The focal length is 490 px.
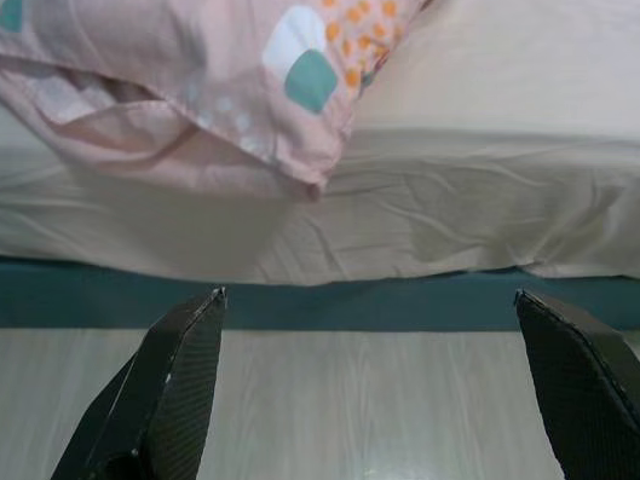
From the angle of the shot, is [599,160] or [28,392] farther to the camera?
[28,392]

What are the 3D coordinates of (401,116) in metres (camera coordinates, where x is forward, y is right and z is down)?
(0.498, 0.086, -0.128)

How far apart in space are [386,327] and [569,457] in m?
0.78

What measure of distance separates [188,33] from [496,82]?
34.0cm

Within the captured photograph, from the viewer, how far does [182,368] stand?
82 millimetres

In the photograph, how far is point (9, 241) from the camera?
0.61m

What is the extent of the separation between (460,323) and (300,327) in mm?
284

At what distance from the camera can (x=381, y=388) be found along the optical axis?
32.19 inches

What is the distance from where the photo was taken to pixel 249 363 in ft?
2.69

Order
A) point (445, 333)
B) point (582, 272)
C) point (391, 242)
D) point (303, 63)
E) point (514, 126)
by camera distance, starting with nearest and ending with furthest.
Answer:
point (303, 63), point (514, 126), point (391, 242), point (582, 272), point (445, 333)

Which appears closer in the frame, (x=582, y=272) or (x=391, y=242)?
(x=391, y=242)

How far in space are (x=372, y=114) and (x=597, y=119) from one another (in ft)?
0.85

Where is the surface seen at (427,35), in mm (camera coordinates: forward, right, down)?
(570, 130, -245)

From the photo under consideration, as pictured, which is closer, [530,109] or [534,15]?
[530,109]

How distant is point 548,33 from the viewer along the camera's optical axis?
607mm

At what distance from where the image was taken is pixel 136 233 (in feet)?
1.93

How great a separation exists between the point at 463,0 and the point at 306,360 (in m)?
0.60

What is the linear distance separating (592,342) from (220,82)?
385mm

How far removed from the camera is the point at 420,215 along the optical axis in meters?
0.58

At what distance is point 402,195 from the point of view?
0.55 m

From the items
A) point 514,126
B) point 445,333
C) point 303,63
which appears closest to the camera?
point 303,63

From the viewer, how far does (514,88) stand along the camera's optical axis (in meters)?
0.54

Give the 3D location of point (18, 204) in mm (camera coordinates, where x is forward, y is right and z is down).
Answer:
(557, -345, -40)
